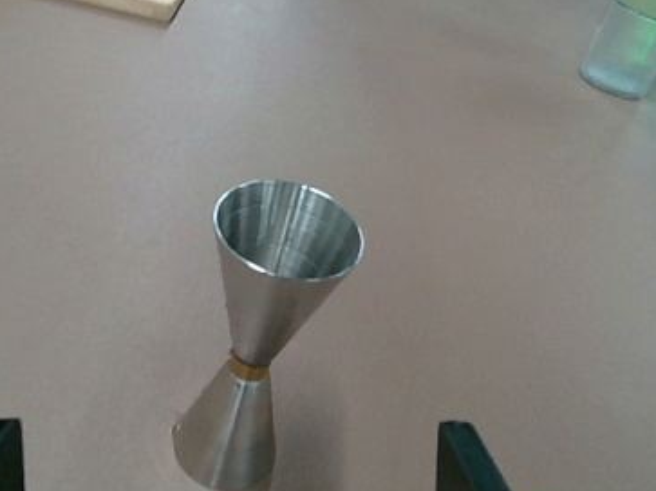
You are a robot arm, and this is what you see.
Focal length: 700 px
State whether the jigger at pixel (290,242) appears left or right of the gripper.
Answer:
Right.
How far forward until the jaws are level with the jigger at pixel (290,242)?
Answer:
About 0.076 metres.
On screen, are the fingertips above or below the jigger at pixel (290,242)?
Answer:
Below.
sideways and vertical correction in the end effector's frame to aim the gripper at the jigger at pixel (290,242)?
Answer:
0.014 metres right, then 0.031 metres up.
